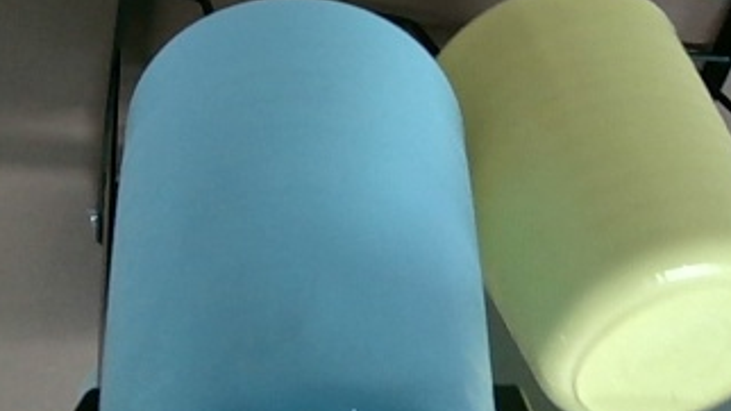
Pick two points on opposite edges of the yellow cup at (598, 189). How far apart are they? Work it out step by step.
True size ≈ 10.2 cm
Edge pixels: (504, 1), (707, 407)
Size in pixels = sqrt((707 - 504)^2 + (407 - 1)^2) = 454 px
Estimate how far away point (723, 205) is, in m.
0.171
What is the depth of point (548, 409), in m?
0.225
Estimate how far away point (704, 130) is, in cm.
18.9
